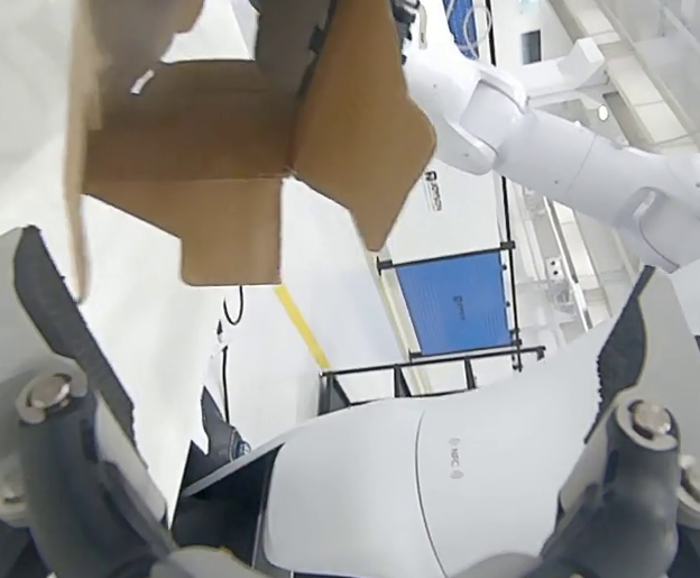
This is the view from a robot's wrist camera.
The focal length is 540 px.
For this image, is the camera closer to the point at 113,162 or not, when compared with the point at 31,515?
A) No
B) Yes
A) No
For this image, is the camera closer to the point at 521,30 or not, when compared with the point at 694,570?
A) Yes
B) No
B) No
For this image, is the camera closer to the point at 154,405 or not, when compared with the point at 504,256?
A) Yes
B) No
A) Yes
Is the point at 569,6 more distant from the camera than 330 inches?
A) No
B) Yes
A) No
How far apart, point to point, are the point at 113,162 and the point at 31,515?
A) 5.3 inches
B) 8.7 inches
A) 5.3 inches
